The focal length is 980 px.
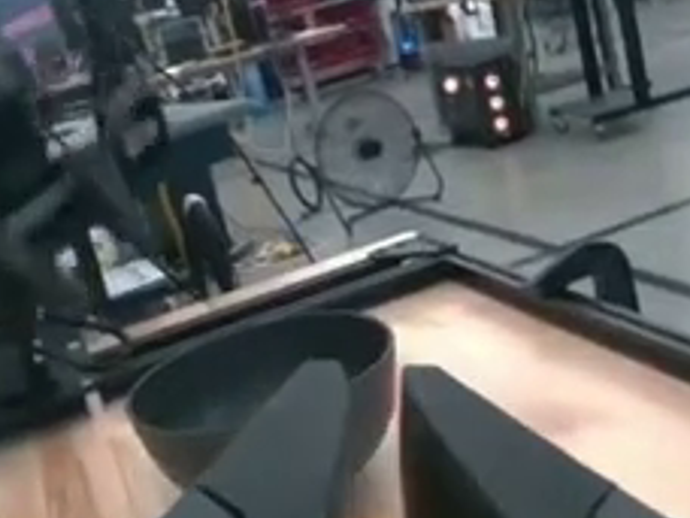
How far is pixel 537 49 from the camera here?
6.03 meters

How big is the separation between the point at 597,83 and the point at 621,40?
39.4 centimetres

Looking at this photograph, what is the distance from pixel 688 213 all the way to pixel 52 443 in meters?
3.69

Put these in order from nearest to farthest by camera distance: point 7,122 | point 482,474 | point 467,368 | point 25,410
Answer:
point 482,474 → point 7,122 → point 467,368 → point 25,410

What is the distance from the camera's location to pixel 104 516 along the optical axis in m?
0.57

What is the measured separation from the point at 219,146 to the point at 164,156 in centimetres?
66.8

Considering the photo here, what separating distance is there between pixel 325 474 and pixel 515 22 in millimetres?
5803

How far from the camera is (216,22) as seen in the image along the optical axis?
522.5 centimetres

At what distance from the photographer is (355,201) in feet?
16.80

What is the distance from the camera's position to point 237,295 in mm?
887

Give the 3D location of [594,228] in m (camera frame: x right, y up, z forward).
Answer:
(1.011, 0.125, 4.071)

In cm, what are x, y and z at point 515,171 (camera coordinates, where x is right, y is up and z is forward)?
(89.8, 46.8, 527.1)

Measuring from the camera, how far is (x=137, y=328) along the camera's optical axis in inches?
34.09

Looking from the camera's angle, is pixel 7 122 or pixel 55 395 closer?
pixel 7 122

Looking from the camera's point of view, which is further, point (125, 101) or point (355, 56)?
point (355, 56)

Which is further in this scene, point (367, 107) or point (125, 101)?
point (367, 107)

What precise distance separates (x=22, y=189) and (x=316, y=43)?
5045mm

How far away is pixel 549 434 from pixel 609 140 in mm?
5032

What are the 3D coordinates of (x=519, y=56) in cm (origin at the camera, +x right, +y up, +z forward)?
(98.8, 116.5, 567.1)

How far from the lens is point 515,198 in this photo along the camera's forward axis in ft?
15.74

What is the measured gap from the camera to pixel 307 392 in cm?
9.7

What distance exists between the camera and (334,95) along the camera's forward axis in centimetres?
548.6

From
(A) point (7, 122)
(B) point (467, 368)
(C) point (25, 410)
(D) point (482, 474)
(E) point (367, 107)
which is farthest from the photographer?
(E) point (367, 107)
